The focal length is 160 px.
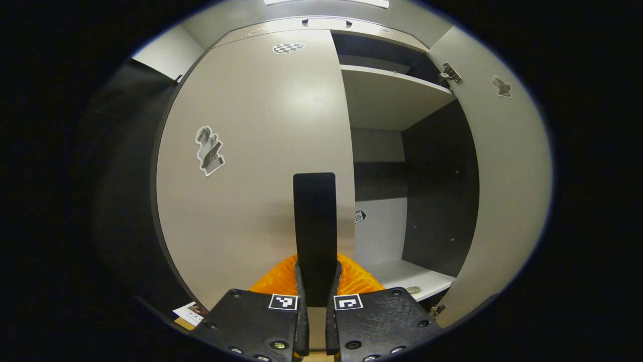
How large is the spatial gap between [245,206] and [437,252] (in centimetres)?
39.8

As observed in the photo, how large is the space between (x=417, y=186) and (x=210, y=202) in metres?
0.450

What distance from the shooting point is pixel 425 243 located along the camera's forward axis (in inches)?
12.94

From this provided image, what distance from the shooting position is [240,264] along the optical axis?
13.0 centimetres

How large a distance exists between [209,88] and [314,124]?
15.8 cm

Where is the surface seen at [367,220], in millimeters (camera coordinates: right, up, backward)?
(136, -122, -443)

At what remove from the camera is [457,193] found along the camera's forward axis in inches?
8.89

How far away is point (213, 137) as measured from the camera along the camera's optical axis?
0.132 m

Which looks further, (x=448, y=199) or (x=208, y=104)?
(x=448, y=199)

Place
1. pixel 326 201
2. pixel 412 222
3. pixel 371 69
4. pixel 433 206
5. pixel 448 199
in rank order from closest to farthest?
1. pixel 326 201
2. pixel 371 69
3. pixel 448 199
4. pixel 433 206
5. pixel 412 222

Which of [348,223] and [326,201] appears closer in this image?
[326,201]

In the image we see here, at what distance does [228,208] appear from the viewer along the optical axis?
0.431 feet

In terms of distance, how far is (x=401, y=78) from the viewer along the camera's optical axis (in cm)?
16.9

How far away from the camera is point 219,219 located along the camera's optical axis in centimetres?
13.1

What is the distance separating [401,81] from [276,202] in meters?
0.258

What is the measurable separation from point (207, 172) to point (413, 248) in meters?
0.517

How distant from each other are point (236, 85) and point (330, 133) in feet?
0.437

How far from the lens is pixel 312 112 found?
13.7 centimetres

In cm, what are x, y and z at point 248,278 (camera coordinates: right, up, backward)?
(-7.6, -11.4, -12.9)

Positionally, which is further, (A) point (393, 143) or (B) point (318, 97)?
(A) point (393, 143)

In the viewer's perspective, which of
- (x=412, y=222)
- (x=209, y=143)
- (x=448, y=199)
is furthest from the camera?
(x=412, y=222)

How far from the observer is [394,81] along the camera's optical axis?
0.591 ft

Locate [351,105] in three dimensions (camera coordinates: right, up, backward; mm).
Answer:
(61, 173, -276)
